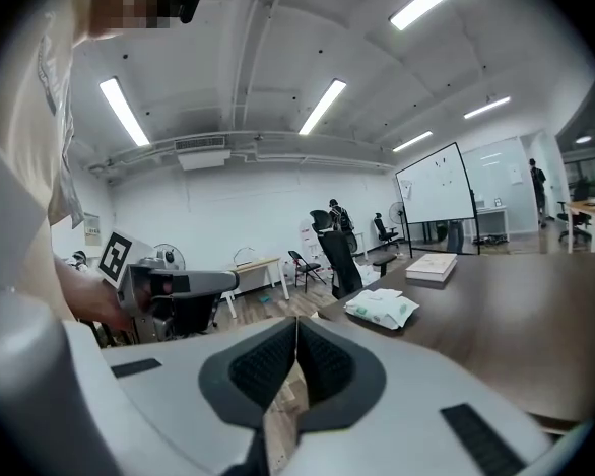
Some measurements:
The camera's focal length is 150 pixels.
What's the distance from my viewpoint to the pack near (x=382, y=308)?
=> In this image, the depth of the pack near (x=382, y=308) is roughly 0.36 m.
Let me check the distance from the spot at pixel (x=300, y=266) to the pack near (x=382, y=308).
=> The spot at pixel (x=300, y=266) and the pack near (x=382, y=308) sit about 2.66 m from each other.
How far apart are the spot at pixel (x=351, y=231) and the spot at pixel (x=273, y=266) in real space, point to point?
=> The real-world distance between the spot at pixel (x=351, y=231) and the spot at pixel (x=273, y=266) is approximately 1.83 m.
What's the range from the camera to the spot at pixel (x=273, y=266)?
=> The spot at pixel (x=273, y=266) sits 3.32 m from the camera.
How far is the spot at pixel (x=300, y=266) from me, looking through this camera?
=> The scene depth at the spot at pixel (x=300, y=266) is 2.99 m.
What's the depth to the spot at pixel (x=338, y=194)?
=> The spot at pixel (x=338, y=194) appears at a camera distance of 4.17 m.
